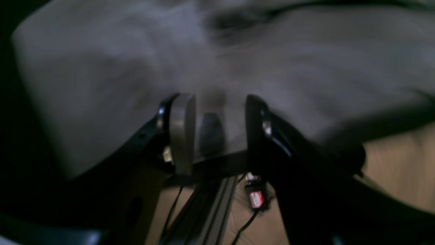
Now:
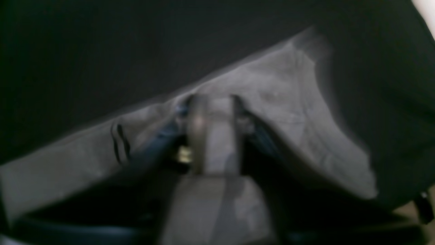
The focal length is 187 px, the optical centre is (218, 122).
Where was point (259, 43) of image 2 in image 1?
out of view
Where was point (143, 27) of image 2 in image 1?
out of view
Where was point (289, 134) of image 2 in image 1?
out of view
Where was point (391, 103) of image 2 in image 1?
out of view
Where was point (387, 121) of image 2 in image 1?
out of view
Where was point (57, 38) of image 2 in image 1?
out of view
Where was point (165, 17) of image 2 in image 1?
out of view
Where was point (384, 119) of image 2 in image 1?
out of view
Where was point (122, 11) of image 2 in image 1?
out of view
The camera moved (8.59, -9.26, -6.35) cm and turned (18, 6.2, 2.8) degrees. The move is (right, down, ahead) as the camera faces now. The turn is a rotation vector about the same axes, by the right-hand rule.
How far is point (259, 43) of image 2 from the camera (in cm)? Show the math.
Same point in image 1: out of view, so can't triangulate
Estimated depth ≈ 26.4 cm
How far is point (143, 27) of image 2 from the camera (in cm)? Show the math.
Same point in image 1: out of view, so can't triangulate
Estimated depth ≈ 28.5 cm
